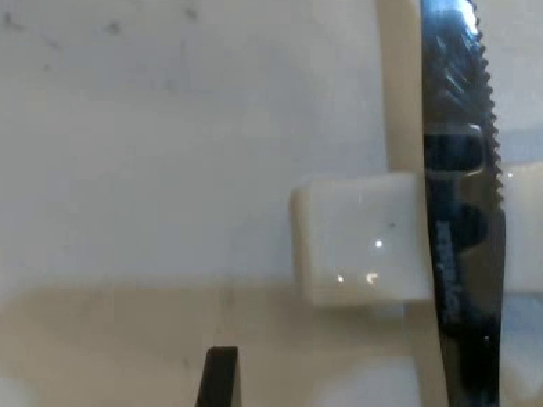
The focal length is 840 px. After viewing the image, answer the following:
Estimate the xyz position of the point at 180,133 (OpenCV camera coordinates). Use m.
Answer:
(-0.024, -0.019, 0.222)

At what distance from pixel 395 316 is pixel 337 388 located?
0.079 feet

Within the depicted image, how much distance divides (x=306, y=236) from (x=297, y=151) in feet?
0.09

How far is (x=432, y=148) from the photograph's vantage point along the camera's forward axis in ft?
0.64

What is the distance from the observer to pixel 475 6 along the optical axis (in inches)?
8.57

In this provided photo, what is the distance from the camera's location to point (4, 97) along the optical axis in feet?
0.74

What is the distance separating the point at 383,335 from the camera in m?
0.21

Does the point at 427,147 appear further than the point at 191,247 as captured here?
No

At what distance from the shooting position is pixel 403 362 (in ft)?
0.70

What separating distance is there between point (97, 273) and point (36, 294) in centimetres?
1.7

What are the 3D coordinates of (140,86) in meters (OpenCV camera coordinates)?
(-0.035, -0.031, 0.224)

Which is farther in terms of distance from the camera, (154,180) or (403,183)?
(154,180)

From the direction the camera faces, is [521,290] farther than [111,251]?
No

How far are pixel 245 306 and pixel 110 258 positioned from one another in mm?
38

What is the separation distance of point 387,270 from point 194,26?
82mm

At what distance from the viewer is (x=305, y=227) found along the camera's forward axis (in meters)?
0.20

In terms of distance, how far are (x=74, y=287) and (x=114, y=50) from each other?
2.52 inches

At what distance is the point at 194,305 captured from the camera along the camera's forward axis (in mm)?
220

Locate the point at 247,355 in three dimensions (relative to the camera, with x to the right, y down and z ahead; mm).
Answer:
(-6, 40, 218)

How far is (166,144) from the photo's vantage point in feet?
0.73

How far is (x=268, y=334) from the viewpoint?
21.8 cm
